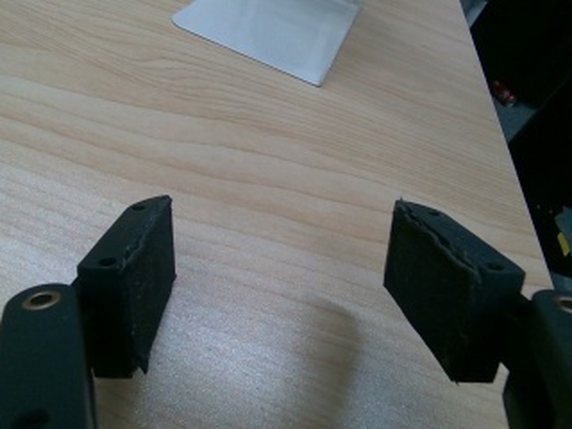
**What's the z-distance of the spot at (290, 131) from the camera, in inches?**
6.4

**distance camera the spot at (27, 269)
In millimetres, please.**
93

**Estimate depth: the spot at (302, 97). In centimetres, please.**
18.3

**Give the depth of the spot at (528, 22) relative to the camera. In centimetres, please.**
167.0

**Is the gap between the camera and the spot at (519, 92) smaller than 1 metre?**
no

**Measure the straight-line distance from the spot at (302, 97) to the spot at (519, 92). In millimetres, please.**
2028

